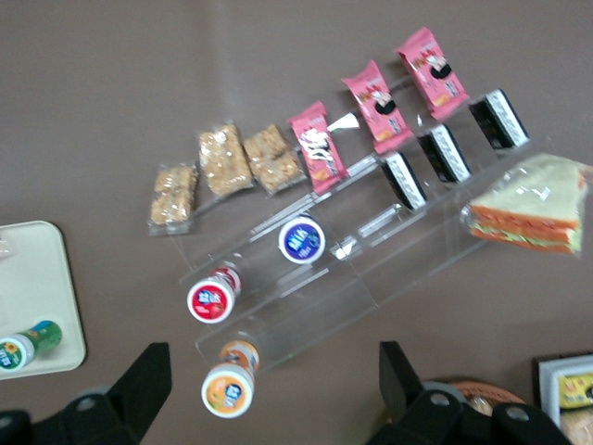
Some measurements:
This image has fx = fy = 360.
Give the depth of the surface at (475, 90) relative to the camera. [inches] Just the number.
22.4

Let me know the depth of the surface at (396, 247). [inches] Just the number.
23.5

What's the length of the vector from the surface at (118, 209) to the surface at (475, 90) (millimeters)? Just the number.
622

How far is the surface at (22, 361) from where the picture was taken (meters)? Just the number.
0.532

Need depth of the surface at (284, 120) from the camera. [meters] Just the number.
0.582

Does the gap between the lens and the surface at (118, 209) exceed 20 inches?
Yes.

